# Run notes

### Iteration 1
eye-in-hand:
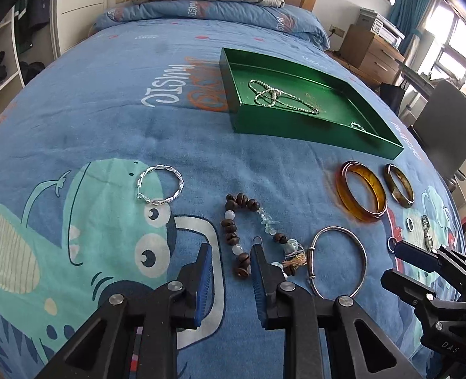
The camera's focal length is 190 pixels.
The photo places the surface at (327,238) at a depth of 153 mm.

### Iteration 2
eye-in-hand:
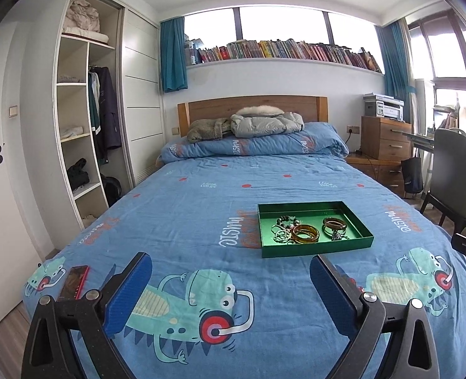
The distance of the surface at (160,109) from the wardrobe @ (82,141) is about 1059 mm.
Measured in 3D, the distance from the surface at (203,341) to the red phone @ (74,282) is 388 mm.
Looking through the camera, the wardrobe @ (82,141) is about 1066 mm away.
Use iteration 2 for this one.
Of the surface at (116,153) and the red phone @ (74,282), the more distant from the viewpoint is the surface at (116,153).
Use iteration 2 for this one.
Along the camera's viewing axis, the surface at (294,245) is 407 mm out.
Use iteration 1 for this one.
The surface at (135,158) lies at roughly 161 mm from the camera.
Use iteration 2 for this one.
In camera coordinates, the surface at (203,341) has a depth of 249 mm.
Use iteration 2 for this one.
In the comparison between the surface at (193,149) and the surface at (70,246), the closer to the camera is the surface at (70,246).
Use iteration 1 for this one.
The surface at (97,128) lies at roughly 173 mm from the camera.
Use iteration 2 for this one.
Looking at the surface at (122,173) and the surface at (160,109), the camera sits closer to the surface at (122,173).
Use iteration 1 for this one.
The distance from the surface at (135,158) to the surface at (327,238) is 186 mm.
